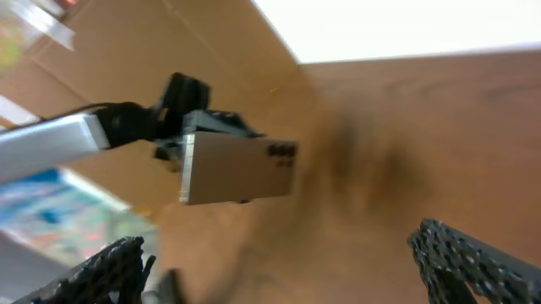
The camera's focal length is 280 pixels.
1. Give the depth of point <35, 198> relative to the camera. Give it in centimetres.
approx. 84.0 cm
2. Depth reading at point <150, 34>? Give it in centimetres.
approx. 79.8 cm
3. Give the depth of point <55, 38> relative to the camera. Give it in centimetres.
approx. 71.9 cm
4. Estimate depth: point <514, 198>. Give it in centimetres.
approx. 30.9 cm
5. Straight-line distance, point <59, 285> to point <35, 198>? Give it in centimetres.
approx. 103.1 cm
6. Is point <59, 285> further back in the scene than point <478, 97>? Answer yes or no.
no
7. please estimate depth for point <495, 111>
Give it in centimetres.
approx. 39.1 cm
